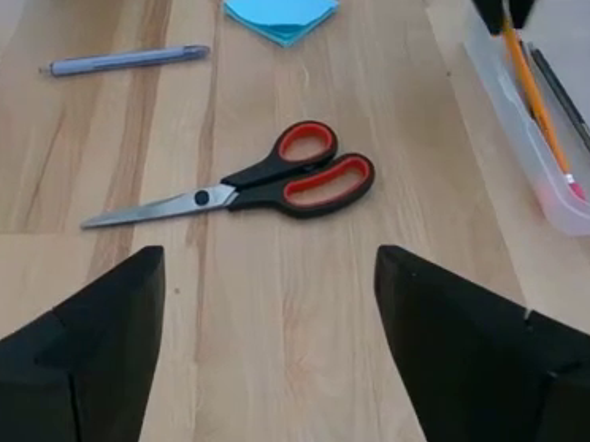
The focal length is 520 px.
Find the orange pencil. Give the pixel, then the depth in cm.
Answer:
(543, 111), 36.3 centimeters
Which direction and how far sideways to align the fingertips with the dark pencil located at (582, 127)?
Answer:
25.0 centimeters right.
